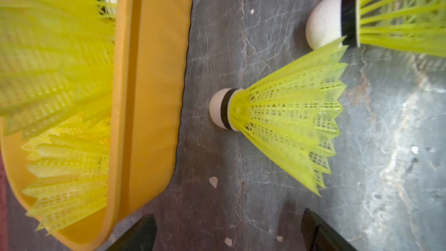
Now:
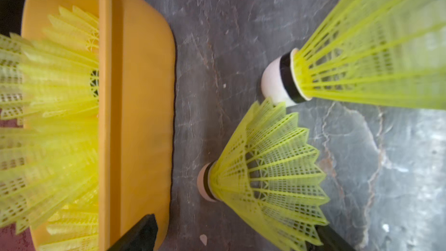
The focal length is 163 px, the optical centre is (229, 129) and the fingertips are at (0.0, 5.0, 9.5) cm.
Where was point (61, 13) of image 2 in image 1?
out of view
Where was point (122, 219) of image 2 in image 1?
[134, 139]
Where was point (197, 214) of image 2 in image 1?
[208, 156]
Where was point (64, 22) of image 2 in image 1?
out of view
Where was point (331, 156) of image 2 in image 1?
[367, 82]
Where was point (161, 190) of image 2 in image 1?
[170, 126]
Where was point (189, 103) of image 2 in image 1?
[207, 34]
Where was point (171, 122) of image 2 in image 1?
[185, 54]
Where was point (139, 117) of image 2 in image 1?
[158, 27]
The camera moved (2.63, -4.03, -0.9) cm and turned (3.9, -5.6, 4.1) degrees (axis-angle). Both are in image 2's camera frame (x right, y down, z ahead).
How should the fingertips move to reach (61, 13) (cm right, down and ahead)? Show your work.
Same point in image 1: out of view, so can't triangulate
Estimated depth ≈ 14.2 cm
Right of the camera ≈ -14.7 cm
Down from the camera ≈ -9.5 cm
From the fingertips = (right, down, depth) − fingertips = (-14.7, -9.5, 14.2) − (0.0, 5.0, 9.5) = (-14.7, -14.5, 4.7) cm
Would the fingertips close on that exact spot? no
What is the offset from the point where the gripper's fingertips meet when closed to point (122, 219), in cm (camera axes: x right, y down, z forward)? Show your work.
Same point in image 1: (134, 139)
Lens distortion: small, but non-square pixels can throw off triangulation
Estimated depth ≈ 10.8 cm
Right of the camera ≈ -7.1 cm
Down from the camera ≈ 5.6 cm
From the fingertips = (right, down, depth) − fingertips = (-7.1, 5.6, 10.8) − (0.0, 5.0, 9.5) = (-7.1, 0.6, 1.3) cm
Would the fingertips close on that exact spot? no
